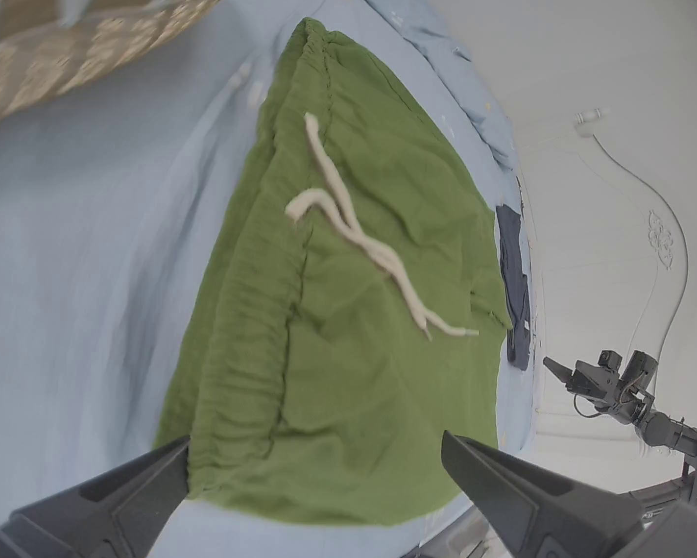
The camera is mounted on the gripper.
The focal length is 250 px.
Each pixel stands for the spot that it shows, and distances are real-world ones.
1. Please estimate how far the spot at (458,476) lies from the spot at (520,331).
61.2 cm
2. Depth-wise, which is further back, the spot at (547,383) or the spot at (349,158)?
the spot at (547,383)
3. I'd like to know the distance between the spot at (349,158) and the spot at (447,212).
12.7 cm
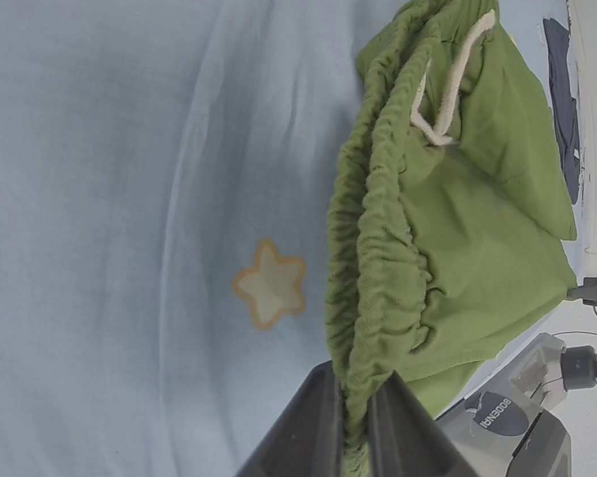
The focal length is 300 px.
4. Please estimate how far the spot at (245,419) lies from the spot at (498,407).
29.9 cm
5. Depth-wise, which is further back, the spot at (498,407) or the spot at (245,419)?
the spot at (498,407)
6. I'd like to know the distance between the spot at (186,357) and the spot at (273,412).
5.3 cm
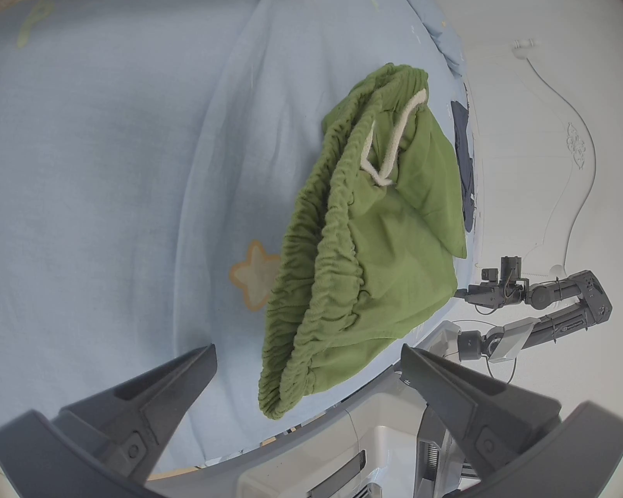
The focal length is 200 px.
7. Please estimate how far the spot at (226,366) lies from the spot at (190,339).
2.8 cm
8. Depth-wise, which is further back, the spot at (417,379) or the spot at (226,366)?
the spot at (226,366)
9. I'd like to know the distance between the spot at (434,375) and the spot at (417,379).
1.4 cm
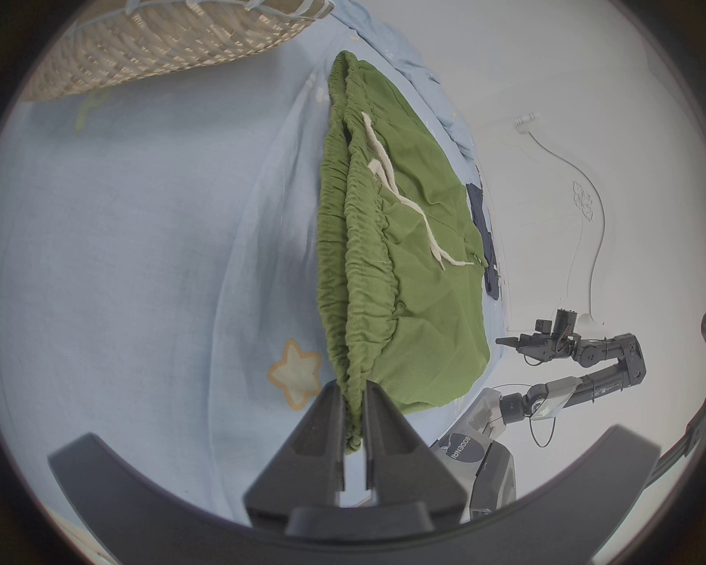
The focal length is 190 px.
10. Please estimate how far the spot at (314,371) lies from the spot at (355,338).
4.4 cm
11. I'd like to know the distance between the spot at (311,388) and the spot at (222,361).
5.5 cm
